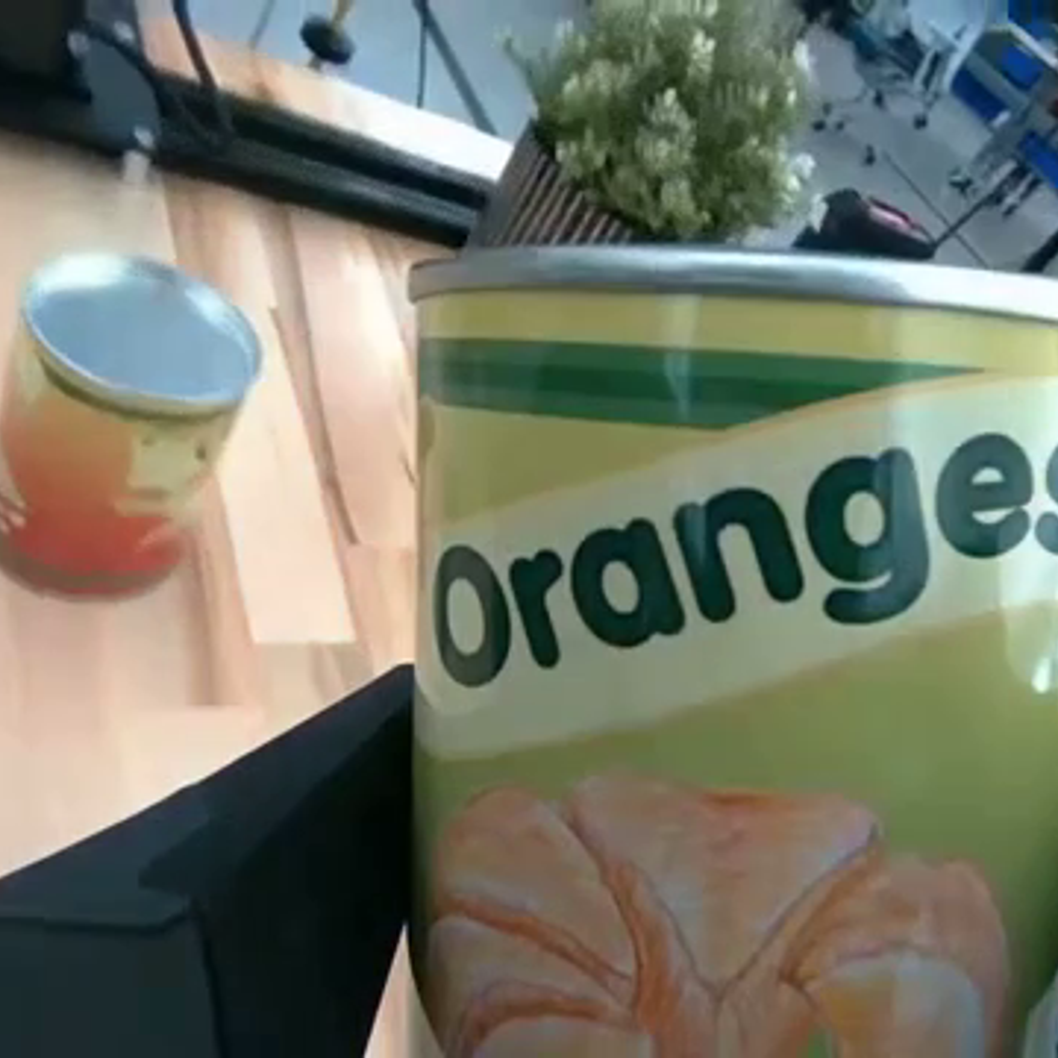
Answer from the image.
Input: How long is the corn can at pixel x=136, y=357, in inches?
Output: Best guess, 4.6 inches.
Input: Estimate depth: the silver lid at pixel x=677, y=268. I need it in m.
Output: Roughly 0.065 meters.
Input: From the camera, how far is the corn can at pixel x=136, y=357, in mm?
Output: It's roughly 283 millimeters from the lens.
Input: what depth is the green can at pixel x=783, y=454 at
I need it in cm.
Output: Close to 6.6 centimeters.
